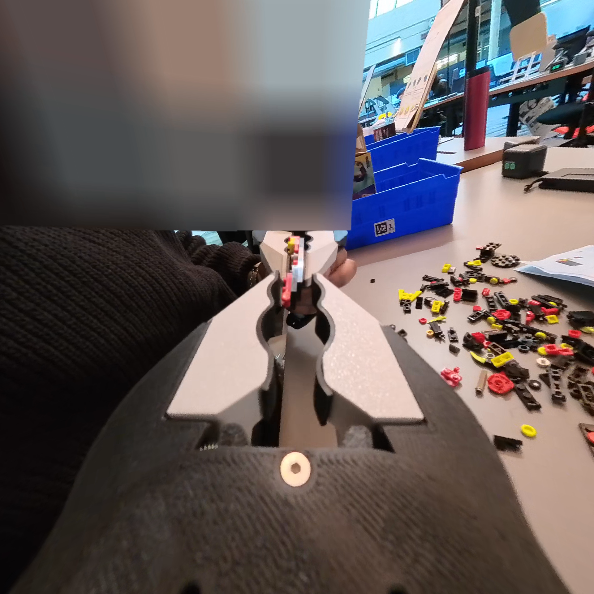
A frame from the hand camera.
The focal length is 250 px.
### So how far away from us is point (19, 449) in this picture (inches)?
Approximately 4.6 inches.

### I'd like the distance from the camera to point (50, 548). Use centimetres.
Roughly 4.3 centimetres from the viewpoint.

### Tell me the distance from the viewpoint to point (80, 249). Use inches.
6.3 inches from the camera.

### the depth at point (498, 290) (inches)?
Roughly 12.4 inches.

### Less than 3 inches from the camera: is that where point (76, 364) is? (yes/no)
No.

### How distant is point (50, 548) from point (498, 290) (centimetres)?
40.5 centimetres or so.

